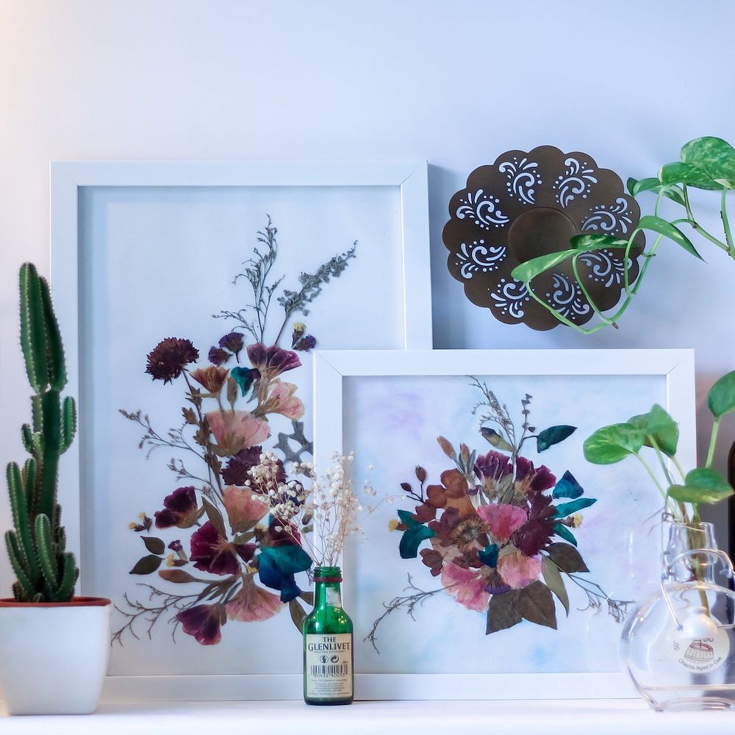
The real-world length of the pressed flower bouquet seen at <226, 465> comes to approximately 13.1 inches.
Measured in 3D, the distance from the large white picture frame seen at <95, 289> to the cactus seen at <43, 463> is 6.3 inches.
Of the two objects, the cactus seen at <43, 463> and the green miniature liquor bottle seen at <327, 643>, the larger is the cactus.
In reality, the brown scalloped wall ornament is 6.2 inches wide.
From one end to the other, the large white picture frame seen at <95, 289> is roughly 17.8 inches.
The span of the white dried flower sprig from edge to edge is 3.9 inches.
